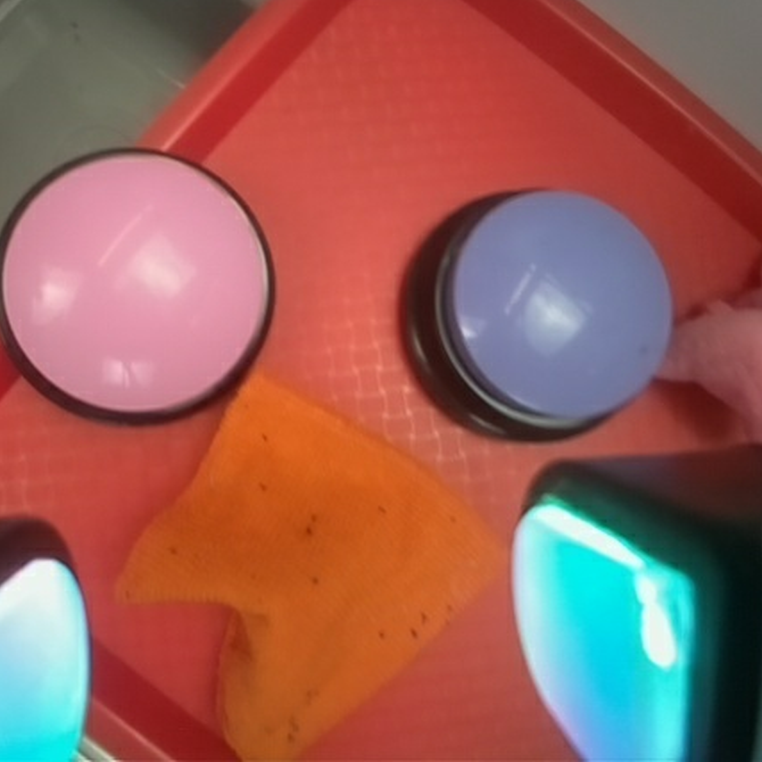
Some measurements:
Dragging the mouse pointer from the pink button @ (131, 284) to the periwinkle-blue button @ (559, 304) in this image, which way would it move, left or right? Right
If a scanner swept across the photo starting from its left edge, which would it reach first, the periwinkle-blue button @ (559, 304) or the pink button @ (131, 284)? The pink button
